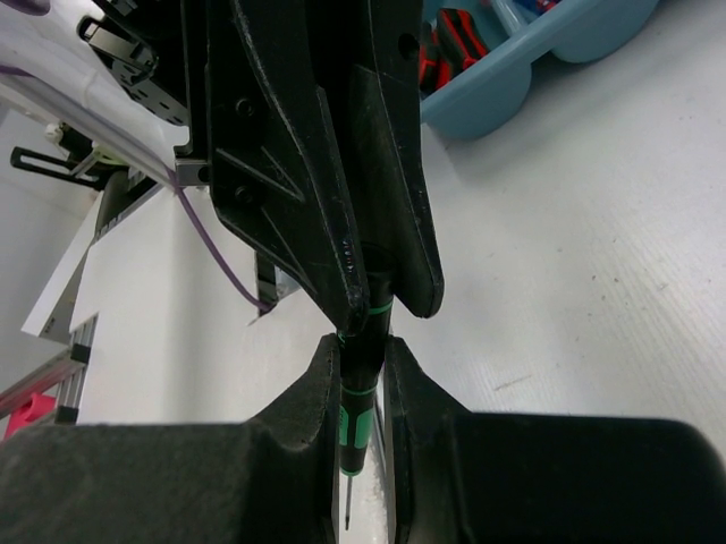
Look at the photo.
* **the spot at (32, 65) z-depth (metres):** 0.353
* **line length the spot at (89, 155) to the spot at (269, 218) (metres):** 1.469
* **farther one between the spot at (89, 155) and the spot at (541, 374):** spot at (89, 155)
* **range the spot at (496, 349) to the spot at (121, 178) (metres):** 1.023
* **the spot at (496, 349) vs the spot at (606, 379) closest:** spot at (606, 379)
